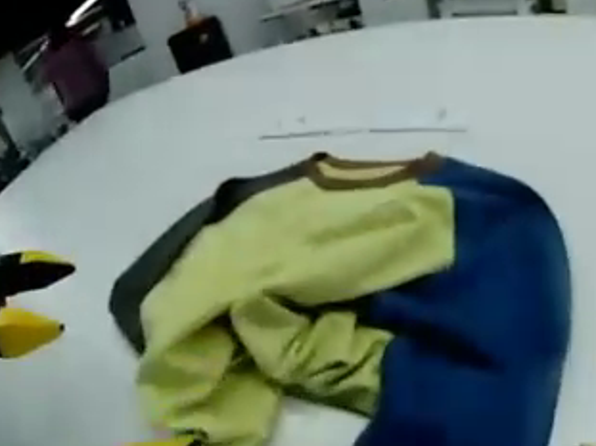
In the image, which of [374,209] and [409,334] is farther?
[374,209]

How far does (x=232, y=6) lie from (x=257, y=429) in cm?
307.7

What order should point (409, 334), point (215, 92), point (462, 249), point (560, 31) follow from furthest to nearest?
1. point (215, 92)
2. point (560, 31)
3. point (462, 249)
4. point (409, 334)

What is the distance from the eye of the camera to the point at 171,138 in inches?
28.45

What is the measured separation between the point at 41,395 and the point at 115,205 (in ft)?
1.046

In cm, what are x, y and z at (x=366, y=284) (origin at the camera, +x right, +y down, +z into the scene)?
(4.0, 3.6, 23.1)

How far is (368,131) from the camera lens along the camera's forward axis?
0.453 m

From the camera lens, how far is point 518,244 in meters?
0.226

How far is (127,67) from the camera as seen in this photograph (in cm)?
174.8

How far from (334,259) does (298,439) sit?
4.17 inches

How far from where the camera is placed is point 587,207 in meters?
0.238

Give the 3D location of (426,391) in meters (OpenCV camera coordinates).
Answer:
(0.056, 0.076, 0.166)

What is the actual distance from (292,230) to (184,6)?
9.243 ft

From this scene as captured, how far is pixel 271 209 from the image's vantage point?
0.367 m

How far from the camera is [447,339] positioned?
0.618 ft

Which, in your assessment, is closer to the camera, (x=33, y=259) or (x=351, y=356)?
(x=351, y=356)

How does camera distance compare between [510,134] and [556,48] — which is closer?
[510,134]

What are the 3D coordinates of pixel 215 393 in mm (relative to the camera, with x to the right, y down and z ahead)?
(-50, 95, 215)

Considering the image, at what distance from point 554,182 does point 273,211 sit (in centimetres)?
24.0

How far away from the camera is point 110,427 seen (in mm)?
259

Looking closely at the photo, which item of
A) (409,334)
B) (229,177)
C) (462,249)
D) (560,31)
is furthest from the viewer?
(560,31)

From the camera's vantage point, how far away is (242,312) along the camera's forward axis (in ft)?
0.728

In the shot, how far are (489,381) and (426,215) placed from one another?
12.5 cm
